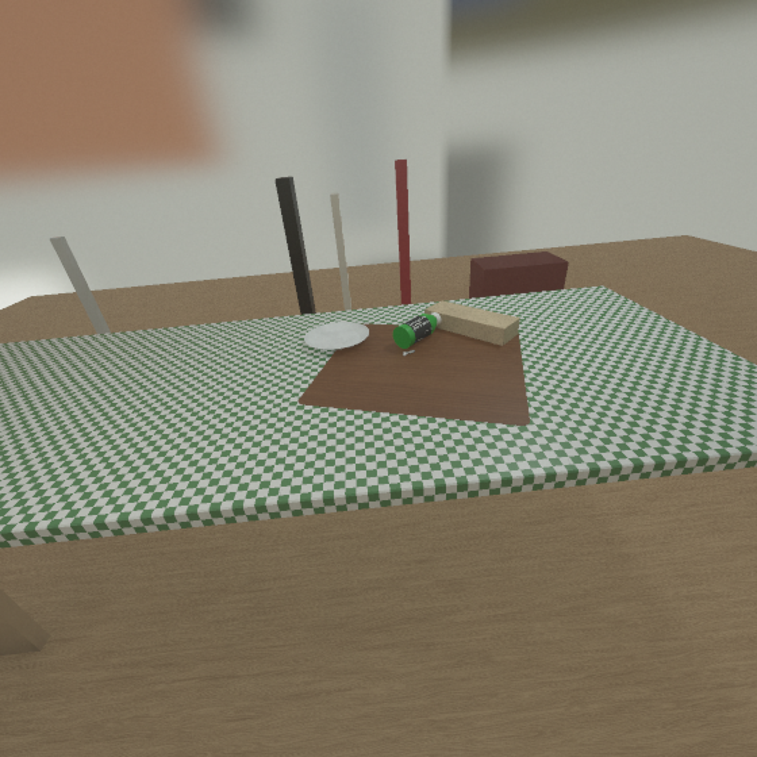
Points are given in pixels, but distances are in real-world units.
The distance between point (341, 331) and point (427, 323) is 21 cm.
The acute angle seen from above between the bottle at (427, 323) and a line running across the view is 47°.
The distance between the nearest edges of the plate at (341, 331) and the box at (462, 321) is 14 cm.
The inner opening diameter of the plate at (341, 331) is 14 cm.
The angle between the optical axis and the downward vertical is 59°.
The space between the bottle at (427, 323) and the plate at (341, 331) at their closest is 6 cm.
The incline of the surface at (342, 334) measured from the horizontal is 2°.
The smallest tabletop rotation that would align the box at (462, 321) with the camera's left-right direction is 43°.
